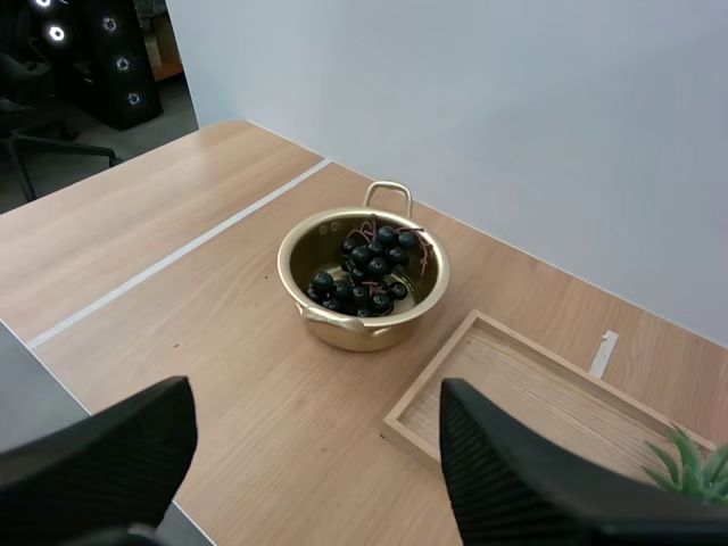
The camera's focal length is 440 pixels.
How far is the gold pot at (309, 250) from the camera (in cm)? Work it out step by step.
Physical span ≈ 15.7 cm
Opposite edges: (331, 209), (404, 337)
Span in pixels = √((404 - 331)² + (337 - 209)²) = 147 px
Depth = focal length · physical span / span in pixels = 440 · 15.7 / 147 = 47.0 cm
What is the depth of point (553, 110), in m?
0.440
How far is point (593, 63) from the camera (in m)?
0.396
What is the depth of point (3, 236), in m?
0.521
